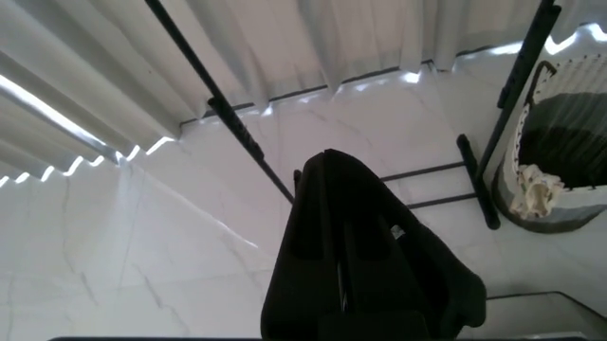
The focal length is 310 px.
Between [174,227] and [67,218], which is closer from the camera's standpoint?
[174,227]

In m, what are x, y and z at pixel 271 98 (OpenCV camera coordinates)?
(-0.162, -0.404, 1.691)

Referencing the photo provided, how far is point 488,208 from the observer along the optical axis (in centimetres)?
112.0

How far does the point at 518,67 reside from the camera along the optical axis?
0.709 m

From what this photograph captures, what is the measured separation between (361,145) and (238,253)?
28.95 inches

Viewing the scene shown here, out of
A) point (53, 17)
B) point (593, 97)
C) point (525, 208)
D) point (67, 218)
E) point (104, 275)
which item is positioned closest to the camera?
point (525, 208)

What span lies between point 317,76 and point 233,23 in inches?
18.83

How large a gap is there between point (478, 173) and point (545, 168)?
243 mm

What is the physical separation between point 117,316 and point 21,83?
1127 millimetres

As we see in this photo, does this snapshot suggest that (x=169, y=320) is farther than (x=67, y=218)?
No

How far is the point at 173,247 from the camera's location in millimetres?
1431

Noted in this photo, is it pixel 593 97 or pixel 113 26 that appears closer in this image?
pixel 593 97

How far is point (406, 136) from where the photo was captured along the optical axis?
139.0 centimetres

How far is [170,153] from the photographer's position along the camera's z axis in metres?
1.725

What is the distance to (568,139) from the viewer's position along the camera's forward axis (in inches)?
42.22

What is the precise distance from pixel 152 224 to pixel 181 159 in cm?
37.8

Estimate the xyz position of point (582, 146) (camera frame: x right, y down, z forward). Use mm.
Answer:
(974, -92, 1056)

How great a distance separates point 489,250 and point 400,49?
3.188 ft

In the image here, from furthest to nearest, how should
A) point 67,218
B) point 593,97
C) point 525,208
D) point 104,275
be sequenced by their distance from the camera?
point 67,218 → point 104,275 → point 593,97 → point 525,208

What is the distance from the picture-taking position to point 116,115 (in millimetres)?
1593

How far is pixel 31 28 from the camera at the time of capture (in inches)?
45.33

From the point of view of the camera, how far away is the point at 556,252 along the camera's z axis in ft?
3.359

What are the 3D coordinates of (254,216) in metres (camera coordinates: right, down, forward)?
(-0.211, 0.199, 1.399)
